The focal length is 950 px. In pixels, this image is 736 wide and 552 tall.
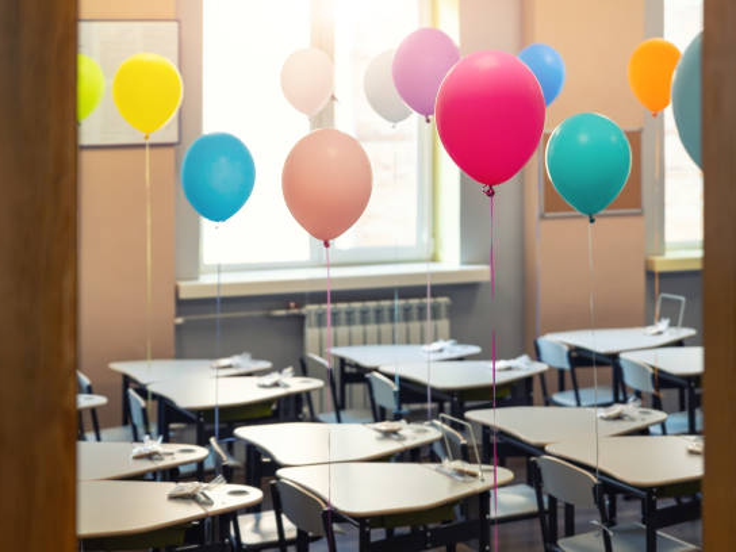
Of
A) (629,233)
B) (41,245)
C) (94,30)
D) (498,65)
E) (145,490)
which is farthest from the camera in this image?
(629,233)

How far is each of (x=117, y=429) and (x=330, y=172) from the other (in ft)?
8.54

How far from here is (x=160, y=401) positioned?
17.5 feet

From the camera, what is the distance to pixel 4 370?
3.79 ft

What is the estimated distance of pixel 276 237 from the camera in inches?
281

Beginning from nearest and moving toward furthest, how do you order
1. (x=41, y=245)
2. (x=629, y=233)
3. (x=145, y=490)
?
(x=41, y=245)
(x=145, y=490)
(x=629, y=233)

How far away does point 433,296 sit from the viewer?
23.8 feet

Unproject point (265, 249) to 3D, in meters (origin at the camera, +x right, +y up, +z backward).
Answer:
(-0.76, 0.20, -7.14)

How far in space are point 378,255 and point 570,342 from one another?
176 cm

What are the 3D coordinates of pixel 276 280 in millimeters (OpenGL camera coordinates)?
(-637, -33, -6664)

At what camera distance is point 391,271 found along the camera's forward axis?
709cm

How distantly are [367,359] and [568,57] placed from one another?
293cm

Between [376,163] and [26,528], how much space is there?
633 centimetres

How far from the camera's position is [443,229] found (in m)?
7.57

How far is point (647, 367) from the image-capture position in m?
5.38

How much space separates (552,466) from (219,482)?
135 centimetres

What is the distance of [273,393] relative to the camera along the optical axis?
17.2 ft

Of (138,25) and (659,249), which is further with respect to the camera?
(659,249)

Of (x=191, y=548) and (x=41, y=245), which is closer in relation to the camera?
(x=41, y=245)

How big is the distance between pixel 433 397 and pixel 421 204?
7.85ft

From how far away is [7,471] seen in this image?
45.5 inches

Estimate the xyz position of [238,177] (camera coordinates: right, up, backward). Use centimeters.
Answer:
(-64, 49, -475)
